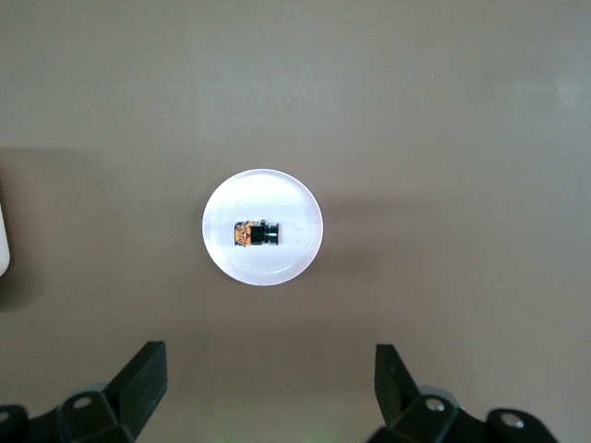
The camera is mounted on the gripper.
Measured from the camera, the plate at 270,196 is 21.9in away.
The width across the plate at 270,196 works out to 7.2in.
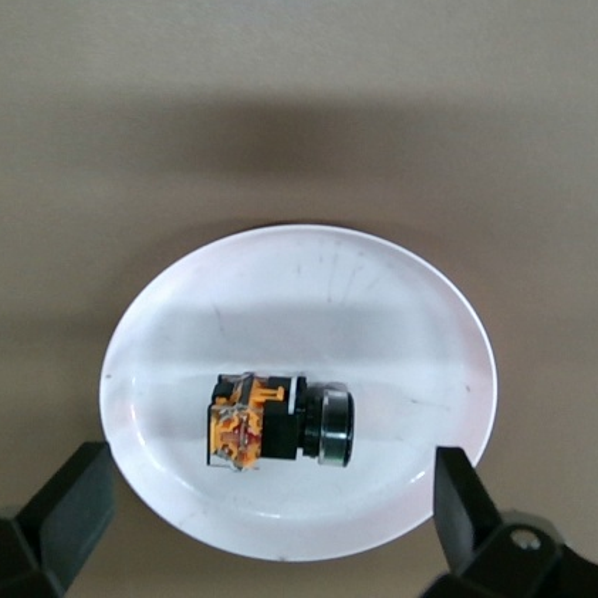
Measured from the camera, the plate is 10.1in away.
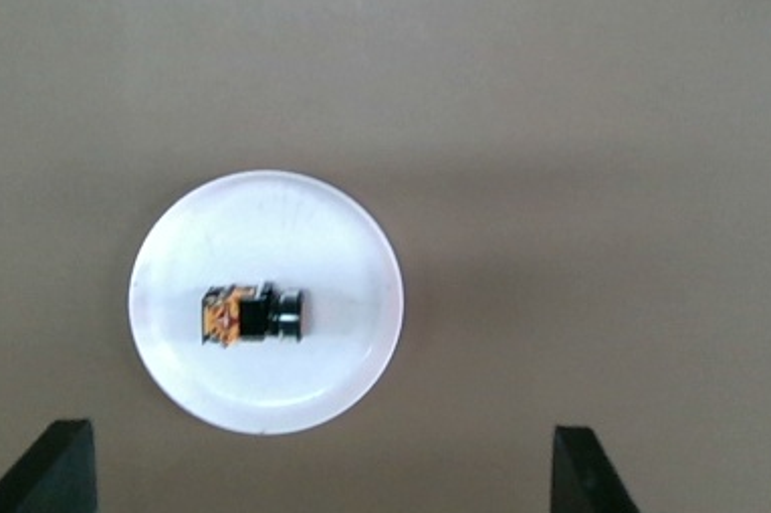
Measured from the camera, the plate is 21.3in away.
